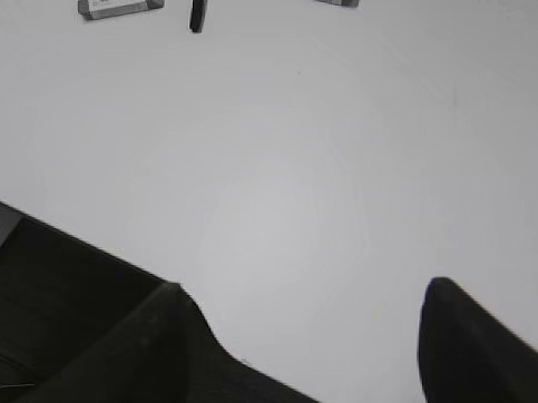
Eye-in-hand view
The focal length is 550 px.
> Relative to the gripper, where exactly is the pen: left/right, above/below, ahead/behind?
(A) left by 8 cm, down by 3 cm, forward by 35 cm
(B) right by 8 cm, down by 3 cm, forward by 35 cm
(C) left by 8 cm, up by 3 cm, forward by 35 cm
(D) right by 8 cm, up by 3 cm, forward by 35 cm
C
